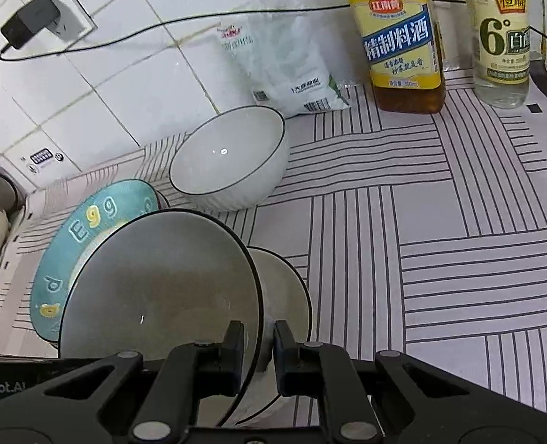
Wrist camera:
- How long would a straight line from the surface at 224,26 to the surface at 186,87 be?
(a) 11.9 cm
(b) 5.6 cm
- (a) 11.9 cm
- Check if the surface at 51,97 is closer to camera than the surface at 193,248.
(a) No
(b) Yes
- (a) No
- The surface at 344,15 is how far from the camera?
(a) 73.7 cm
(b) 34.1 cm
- (b) 34.1 cm
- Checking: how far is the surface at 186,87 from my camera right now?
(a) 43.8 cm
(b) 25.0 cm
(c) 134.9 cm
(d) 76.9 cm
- (a) 43.8 cm
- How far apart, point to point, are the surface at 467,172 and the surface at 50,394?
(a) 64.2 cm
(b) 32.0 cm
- (b) 32.0 cm
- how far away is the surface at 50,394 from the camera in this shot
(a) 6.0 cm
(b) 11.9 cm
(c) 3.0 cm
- (a) 6.0 cm
